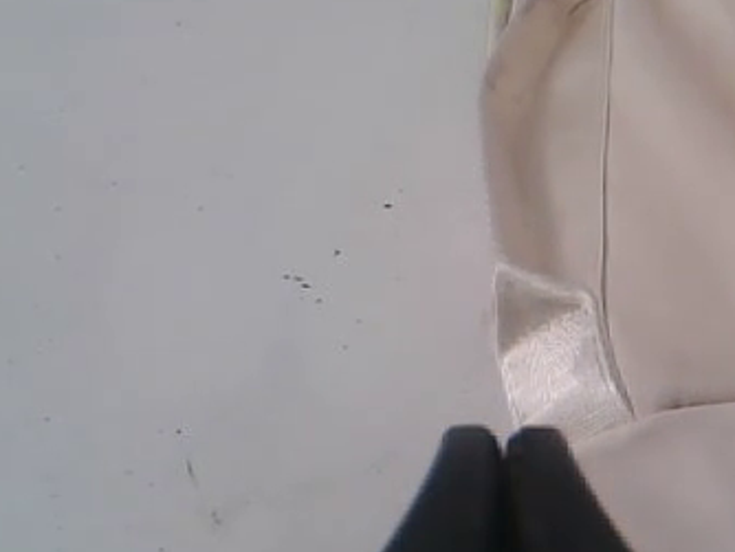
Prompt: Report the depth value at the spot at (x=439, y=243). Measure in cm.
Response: 33.0 centimeters

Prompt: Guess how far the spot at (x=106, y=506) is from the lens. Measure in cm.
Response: 27.9 centimeters

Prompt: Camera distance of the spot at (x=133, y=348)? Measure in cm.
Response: 31.2 centimeters

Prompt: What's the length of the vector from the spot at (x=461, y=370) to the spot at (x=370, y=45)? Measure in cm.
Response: 16.0 centimeters

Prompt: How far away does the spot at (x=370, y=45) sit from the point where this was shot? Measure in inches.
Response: 16.0 inches

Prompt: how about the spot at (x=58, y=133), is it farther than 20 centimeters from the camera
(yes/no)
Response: Yes

